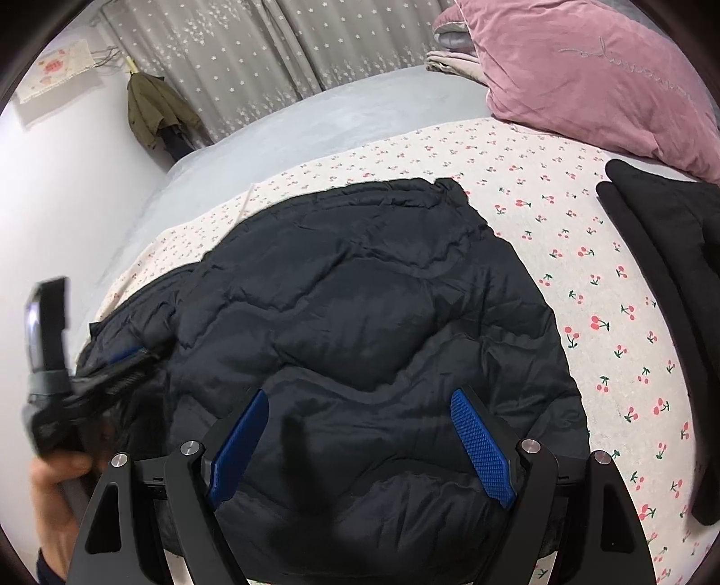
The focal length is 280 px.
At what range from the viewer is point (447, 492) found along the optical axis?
10.0cm

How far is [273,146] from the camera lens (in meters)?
0.611

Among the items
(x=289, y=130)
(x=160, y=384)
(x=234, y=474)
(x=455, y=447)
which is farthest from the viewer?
(x=289, y=130)

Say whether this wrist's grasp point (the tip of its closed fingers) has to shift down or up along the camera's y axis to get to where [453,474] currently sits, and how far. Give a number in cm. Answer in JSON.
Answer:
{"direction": "down", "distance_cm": 3.8}

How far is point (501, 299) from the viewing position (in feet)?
0.465

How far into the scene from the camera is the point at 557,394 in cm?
11.6

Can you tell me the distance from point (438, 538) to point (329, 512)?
0.053 metres

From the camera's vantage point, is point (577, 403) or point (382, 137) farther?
point (382, 137)

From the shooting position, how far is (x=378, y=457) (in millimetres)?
120

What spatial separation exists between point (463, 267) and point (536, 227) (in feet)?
0.456

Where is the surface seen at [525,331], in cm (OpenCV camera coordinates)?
(9.1, 0.9, 13.6)

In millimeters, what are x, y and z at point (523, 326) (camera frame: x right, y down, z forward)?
(90, 6, 136)

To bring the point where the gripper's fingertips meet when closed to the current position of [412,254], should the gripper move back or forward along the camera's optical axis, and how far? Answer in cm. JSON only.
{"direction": "forward", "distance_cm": 4.0}

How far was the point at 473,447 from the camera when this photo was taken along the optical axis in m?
0.086

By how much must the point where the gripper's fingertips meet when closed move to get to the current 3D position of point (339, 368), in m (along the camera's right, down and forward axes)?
(-0.013, -0.010, 0.012)

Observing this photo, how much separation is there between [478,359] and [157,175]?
2485 mm

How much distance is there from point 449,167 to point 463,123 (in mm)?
169

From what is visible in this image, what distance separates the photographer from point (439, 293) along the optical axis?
145 mm

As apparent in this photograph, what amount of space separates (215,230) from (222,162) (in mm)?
506

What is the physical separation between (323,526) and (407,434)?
62 mm

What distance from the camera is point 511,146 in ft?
0.986

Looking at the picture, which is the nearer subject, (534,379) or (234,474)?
(234,474)

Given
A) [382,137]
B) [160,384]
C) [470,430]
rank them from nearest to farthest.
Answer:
[470,430] → [160,384] → [382,137]

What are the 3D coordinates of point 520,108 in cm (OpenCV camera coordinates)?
(25.5, -33.3, 29.8)

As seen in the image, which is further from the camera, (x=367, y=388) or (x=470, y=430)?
(x=367, y=388)

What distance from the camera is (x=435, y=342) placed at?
14.2 centimetres

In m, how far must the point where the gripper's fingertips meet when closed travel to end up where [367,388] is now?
0.010
